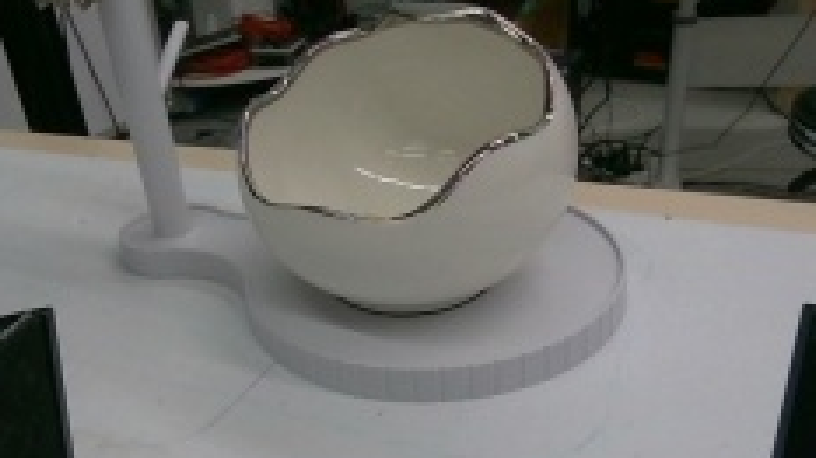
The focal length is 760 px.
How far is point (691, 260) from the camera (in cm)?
34.7
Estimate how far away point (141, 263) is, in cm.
39.0
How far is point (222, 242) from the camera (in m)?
0.381
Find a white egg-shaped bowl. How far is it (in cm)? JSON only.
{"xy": [408, 138], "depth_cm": 32.8}
